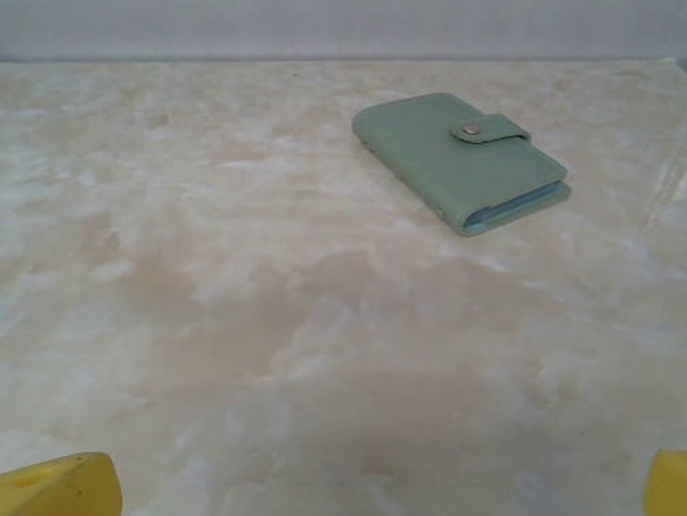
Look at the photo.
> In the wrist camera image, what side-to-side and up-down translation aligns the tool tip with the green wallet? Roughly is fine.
2 in right / 0 in up
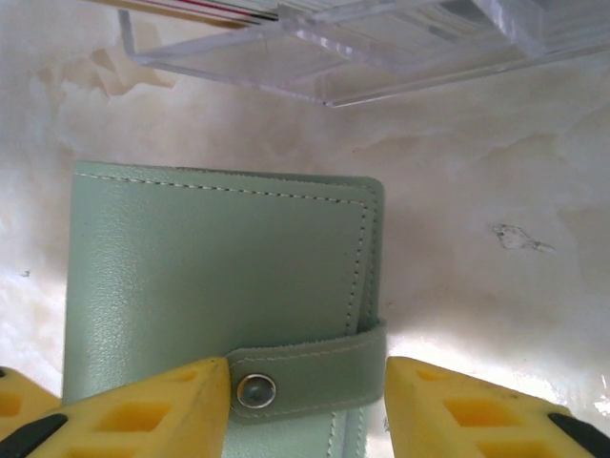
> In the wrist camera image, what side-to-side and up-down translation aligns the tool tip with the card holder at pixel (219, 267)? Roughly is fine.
1 in left / 1 in up
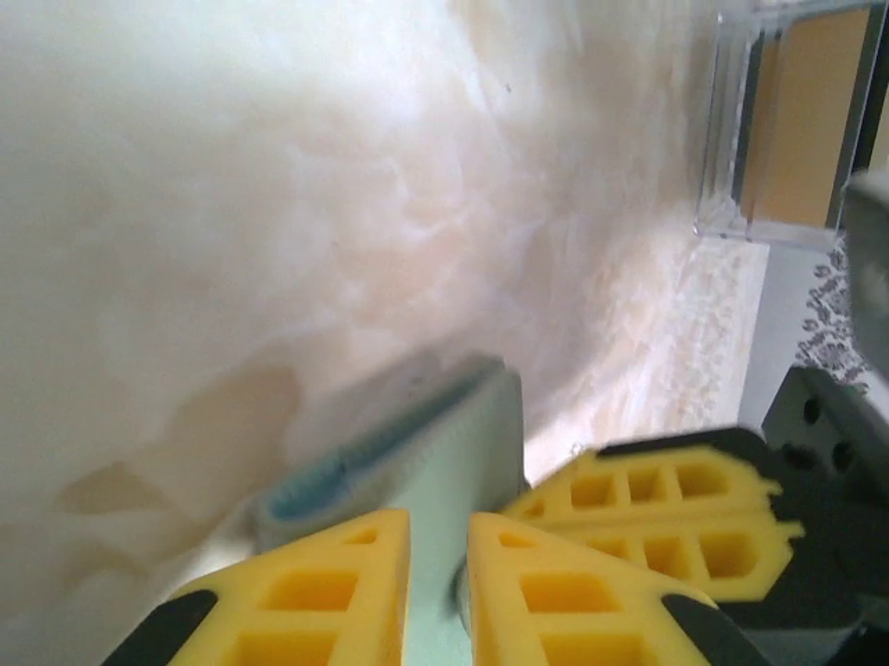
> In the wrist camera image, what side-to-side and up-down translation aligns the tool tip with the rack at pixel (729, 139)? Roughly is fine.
6 in right / 2 in up
